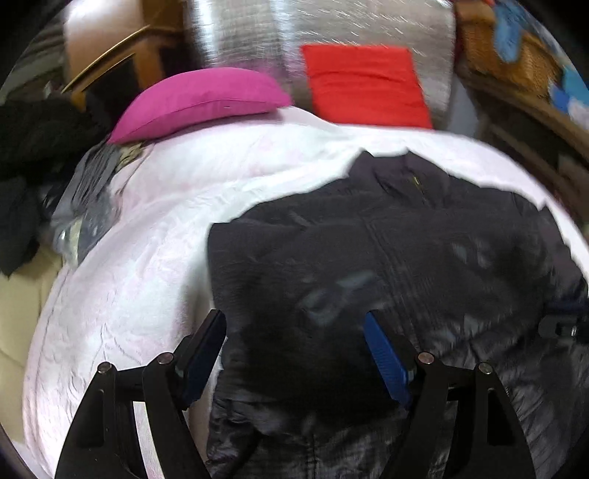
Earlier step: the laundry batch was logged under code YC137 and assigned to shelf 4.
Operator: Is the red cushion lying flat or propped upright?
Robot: Propped upright
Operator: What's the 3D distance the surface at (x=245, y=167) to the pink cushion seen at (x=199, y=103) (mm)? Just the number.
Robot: 163
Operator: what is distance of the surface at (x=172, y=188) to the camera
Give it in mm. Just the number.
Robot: 407
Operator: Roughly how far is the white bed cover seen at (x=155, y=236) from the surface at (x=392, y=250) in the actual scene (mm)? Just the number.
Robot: 322
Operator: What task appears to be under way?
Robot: Folding or arranging clothing
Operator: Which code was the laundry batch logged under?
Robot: The laundry batch was logged under code YC137.
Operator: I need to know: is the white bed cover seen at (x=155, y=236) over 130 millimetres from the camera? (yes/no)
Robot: Yes
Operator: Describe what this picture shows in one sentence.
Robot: Black gripper parts reach over a dark garment spread on a white-covered bed, with a pink cushion and a red cushion behind it.
